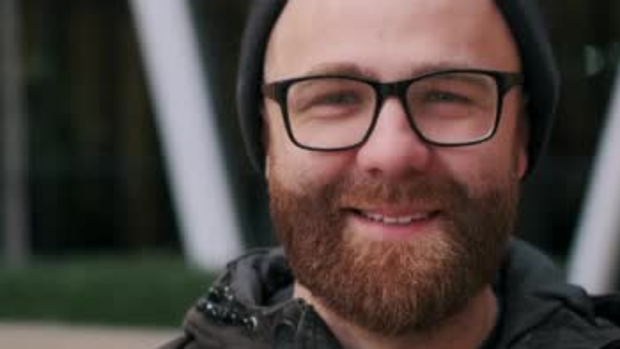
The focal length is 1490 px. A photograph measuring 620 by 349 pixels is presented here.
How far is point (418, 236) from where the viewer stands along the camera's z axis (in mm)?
1693

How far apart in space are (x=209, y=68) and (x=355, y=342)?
8.78 metres

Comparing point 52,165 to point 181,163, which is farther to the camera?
point 52,165

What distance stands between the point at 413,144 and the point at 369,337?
0.25 m

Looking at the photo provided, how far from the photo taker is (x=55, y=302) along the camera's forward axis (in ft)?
32.5

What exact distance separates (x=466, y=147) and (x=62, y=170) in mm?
12065

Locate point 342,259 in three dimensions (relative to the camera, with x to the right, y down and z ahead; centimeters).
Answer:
(4, 10, 172)

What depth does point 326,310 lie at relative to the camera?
1.78m

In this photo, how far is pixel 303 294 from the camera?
1859 mm

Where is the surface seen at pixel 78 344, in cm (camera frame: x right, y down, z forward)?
(-132, 97, 845)

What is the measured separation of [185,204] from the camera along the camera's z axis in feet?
33.5

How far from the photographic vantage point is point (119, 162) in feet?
44.5

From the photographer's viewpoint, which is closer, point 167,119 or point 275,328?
point 275,328

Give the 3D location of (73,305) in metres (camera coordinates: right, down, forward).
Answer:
(-1.56, 0.87, 9.76)

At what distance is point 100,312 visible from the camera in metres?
9.51

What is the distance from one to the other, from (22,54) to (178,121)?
3623 millimetres

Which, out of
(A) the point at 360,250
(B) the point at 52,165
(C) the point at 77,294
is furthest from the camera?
(B) the point at 52,165

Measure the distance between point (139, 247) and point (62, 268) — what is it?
11.0ft

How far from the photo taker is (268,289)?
2.05m

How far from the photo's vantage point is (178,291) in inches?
352

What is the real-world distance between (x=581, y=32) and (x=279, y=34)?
30.3 ft

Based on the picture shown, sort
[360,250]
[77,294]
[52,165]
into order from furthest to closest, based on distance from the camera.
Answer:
[52,165] > [77,294] > [360,250]

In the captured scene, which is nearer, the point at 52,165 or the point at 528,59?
the point at 528,59
